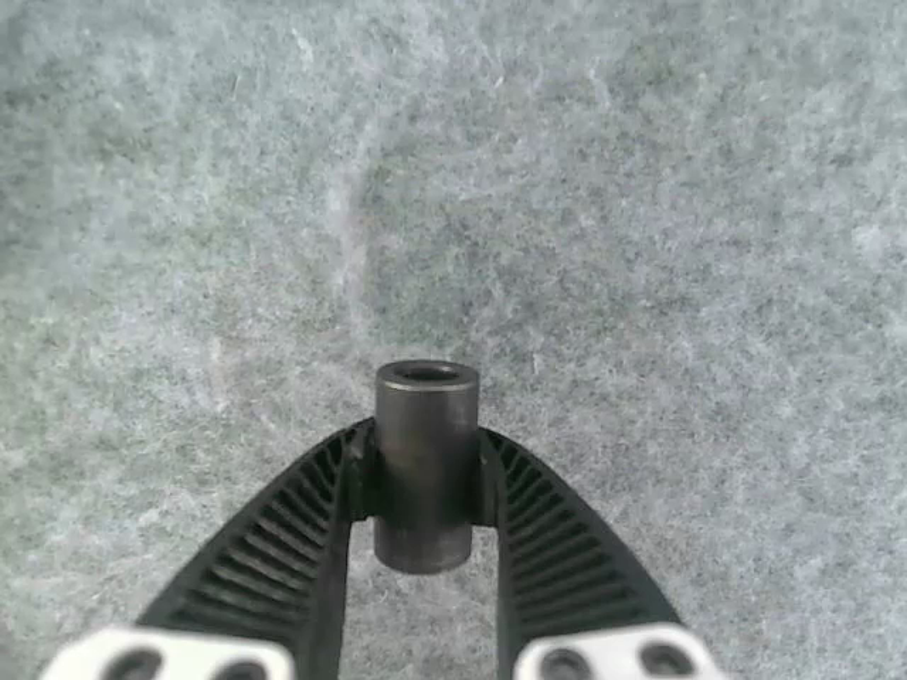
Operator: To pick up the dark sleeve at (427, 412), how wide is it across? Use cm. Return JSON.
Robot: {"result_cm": 1.9}
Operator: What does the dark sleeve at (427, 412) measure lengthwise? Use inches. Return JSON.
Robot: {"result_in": 1.6}
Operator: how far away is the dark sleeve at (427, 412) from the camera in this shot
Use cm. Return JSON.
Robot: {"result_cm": 11.6}
